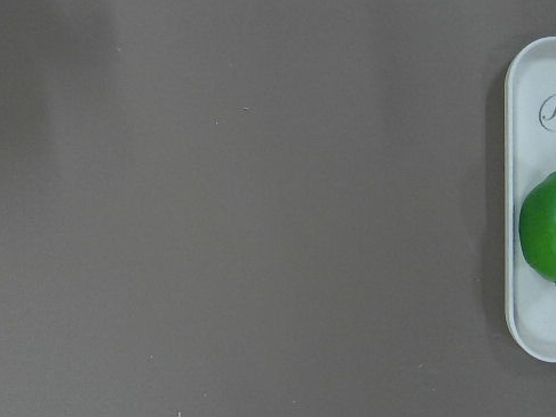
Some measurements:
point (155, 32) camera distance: 34 centimeters
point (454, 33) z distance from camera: 37 centimeters
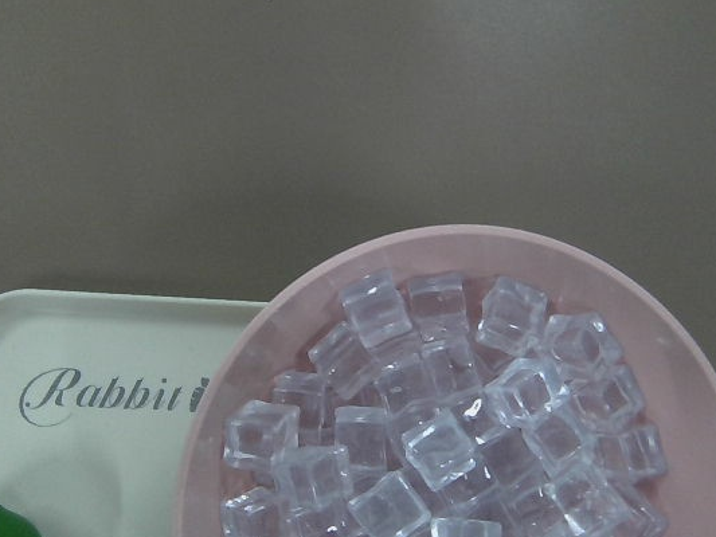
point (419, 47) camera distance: 34 centimeters
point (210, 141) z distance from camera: 32 centimeters
